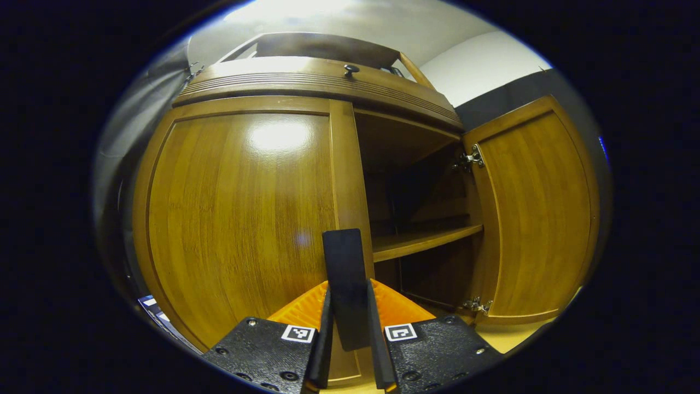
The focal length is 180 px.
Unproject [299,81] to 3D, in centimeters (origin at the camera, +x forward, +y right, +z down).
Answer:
(17.5, -6.5, -17.7)

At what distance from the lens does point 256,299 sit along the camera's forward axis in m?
0.11

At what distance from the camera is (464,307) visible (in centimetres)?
27.0

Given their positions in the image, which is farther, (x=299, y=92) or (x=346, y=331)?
(x=299, y=92)

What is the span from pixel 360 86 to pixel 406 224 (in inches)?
16.85

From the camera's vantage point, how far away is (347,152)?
0.17m

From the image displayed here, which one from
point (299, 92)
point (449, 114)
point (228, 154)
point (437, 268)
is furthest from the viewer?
point (437, 268)

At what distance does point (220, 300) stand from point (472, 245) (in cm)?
41.6

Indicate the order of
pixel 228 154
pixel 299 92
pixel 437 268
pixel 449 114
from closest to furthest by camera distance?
1. pixel 228 154
2. pixel 299 92
3. pixel 449 114
4. pixel 437 268

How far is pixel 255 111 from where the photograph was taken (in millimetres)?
147

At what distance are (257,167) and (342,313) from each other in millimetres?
152

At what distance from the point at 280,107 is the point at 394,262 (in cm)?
58.5

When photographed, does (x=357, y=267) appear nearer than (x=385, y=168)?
Yes

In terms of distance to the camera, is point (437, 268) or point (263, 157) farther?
point (437, 268)

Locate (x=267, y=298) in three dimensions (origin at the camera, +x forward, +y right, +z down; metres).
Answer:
(0.114, -0.069, 0.095)

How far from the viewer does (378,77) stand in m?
0.24

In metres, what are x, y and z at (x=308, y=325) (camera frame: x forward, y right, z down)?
(0.066, -0.021, 0.074)

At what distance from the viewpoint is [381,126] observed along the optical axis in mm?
252

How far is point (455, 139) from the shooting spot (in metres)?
0.29

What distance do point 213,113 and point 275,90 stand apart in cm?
8.2

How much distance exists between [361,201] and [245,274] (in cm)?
12.9

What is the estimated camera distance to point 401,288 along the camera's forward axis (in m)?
0.54

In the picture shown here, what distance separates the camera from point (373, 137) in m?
0.29
